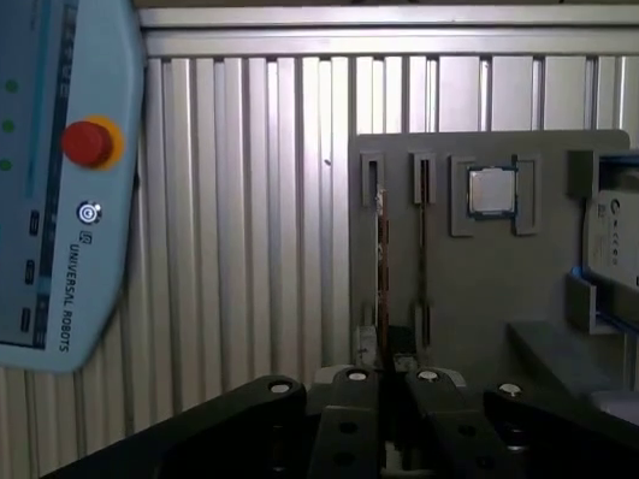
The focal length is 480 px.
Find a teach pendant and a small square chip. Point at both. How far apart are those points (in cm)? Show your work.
Teach pendant: pixel (28, 155), depth ≈ 33.1 cm
Small square chip: pixel (490, 190), depth ≈ 34.0 cm
Gap in the image plane ≈ 32.8 cm
Depth gap = 34.0 − 33.1 = 0.9 cm
Total distance = √(gap in the image plane² + depth gap²) = √(32.8² + 0.9²) = 32.8 cm
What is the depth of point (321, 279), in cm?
36.5
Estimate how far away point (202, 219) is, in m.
0.362
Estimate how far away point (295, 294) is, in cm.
36.6
